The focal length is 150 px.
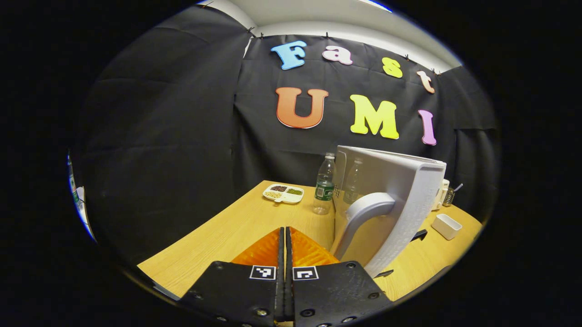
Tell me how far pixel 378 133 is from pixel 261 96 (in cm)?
74.5

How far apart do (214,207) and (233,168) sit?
28.6 centimetres

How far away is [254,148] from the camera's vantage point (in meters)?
0.819

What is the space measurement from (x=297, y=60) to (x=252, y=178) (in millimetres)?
933

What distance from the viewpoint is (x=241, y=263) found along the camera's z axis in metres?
0.074

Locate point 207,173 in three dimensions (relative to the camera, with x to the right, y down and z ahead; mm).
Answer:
(-421, 44, 661)

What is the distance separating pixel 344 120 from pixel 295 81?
0.405 meters

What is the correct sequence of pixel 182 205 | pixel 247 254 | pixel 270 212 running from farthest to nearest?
pixel 182 205 > pixel 270 212 > pixel 247 254

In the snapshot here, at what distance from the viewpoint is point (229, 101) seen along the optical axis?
27.41 inches

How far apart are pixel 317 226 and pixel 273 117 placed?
0.672m

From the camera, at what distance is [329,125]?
0.781 meters

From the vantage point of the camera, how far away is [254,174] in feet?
2.747

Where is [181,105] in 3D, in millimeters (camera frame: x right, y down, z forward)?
(-484, -309, 466)

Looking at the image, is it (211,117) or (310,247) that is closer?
(310,247)

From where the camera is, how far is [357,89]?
0.733 m

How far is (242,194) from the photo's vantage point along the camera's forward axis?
2.774ft

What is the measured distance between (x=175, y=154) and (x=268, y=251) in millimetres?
649

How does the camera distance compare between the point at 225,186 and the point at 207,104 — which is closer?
the point at 207,104

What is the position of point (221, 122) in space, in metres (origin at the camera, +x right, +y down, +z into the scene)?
(-0.363, -0.265, 0.683)

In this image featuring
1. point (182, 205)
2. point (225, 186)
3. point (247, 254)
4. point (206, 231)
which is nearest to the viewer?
point (247, 254)

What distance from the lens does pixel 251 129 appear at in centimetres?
77.8

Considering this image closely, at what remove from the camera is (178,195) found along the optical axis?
52.7 centimetres
